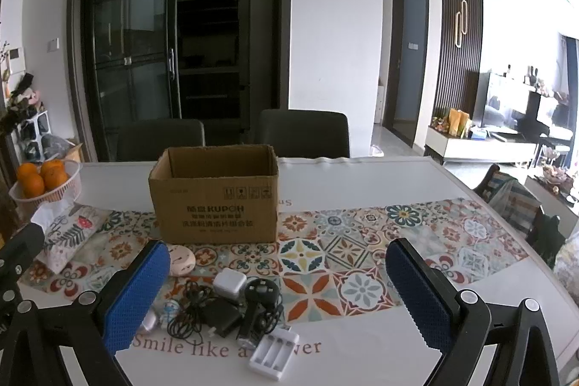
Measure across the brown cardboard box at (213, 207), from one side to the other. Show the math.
Real size ≈ 20.6 cm
Opposite edges: (212, 146), (215, 245)
Size in the image = √((215 - 212)² + (245 - 146)²) = 99 px
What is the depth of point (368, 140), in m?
1.779
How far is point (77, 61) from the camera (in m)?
1.365
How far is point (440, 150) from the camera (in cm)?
236.0
